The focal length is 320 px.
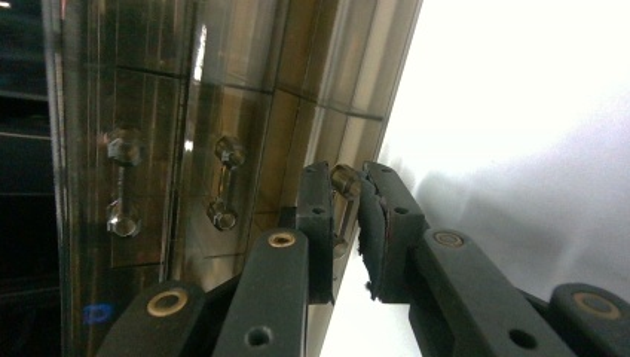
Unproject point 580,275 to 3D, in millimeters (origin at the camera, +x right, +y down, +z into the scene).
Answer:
(64, 24, 78)

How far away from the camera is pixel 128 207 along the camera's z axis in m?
0.09

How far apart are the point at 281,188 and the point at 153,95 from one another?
0.176ft

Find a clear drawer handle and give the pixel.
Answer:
[343, 185]

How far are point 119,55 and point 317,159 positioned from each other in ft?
0.22

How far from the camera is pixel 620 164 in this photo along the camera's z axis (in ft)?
0.23

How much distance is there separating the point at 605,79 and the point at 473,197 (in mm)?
43

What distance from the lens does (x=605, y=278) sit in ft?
0.24

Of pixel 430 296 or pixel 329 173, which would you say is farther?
pixel 329 173

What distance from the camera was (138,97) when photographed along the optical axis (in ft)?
0.28

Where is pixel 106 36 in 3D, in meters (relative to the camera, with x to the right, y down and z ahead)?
(-0.051, -0.034, 0.077)

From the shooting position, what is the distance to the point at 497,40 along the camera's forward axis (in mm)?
93

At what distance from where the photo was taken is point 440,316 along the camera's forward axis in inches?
2.42

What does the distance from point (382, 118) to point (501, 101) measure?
0.04 metres

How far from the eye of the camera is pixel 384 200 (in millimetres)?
78

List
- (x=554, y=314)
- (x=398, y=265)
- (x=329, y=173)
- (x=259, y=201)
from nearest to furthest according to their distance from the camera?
(x=554, y=314) → (x=398, y=265) → (x=329, y=173) → (x=259, y=201)

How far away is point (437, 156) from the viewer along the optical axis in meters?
0.11

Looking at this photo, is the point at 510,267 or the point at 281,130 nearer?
the point at 510,267
